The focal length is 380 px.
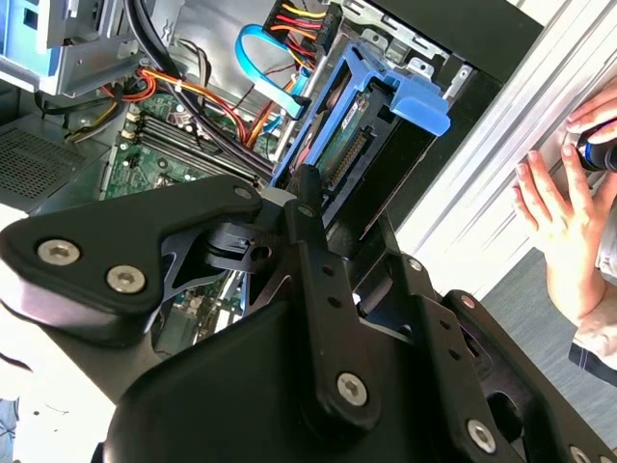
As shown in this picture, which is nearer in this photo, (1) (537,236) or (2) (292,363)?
(2) (292,363)

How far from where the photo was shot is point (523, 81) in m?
0.40

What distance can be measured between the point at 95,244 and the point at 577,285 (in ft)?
1.97

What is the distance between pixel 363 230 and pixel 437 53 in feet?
0.49

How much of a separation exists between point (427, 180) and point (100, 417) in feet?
0.80

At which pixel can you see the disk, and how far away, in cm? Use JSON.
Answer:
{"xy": [351, 146], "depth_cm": 13.3}

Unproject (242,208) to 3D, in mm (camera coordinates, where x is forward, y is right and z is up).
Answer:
(105, -18, 6)

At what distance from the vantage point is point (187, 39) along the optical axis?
373 mm

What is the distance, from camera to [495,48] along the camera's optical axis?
220 mm

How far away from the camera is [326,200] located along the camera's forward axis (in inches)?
5.40

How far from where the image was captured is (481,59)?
0.22m

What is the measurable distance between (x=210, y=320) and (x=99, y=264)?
0.45m

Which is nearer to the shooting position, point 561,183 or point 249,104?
point 249,104

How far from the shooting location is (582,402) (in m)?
2.09

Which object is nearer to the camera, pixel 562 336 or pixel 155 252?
pixel 155 252

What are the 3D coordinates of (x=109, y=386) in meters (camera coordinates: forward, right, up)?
(0.061, -0.032, -0.025)

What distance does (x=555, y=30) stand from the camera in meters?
0.37

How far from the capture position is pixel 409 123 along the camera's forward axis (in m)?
0.12
